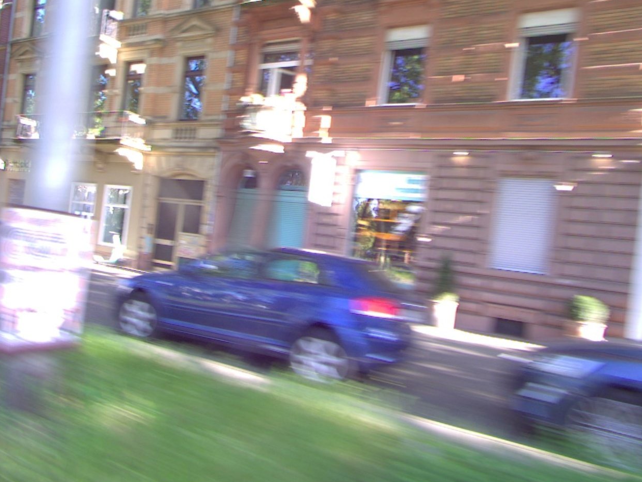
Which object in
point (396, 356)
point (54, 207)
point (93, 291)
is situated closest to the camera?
point (54, 207)

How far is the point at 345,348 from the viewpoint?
5.15 meters

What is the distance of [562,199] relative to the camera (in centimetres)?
1185

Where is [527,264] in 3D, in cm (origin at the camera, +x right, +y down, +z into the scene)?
(475, 53, 1225)

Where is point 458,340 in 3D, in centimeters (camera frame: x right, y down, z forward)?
(277, 196, 1063)

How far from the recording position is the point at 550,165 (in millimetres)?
12032

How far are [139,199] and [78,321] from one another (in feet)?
36.8

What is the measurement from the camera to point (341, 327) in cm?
514

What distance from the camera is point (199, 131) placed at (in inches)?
666

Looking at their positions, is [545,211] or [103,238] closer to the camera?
[545,211]

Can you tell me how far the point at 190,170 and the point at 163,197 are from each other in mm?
1673

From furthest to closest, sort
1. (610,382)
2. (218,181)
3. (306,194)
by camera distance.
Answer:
1. (218,181)
2. (306,194)
3. (610,382)

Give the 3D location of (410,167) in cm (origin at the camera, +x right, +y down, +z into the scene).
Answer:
(230, -182, 1349)

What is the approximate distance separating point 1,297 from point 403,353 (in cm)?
371

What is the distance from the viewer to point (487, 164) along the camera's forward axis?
12611 millimetres

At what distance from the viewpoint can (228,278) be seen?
5890 mm

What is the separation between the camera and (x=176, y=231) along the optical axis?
17.5 metres

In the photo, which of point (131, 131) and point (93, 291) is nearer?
point (93, 291)

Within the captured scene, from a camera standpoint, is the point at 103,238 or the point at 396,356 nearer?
the point at 396,356

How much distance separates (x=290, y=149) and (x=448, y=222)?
4.93m

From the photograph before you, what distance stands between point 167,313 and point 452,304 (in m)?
7.83

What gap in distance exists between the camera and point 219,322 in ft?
19.1

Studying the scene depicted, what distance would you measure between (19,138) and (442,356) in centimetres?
2081
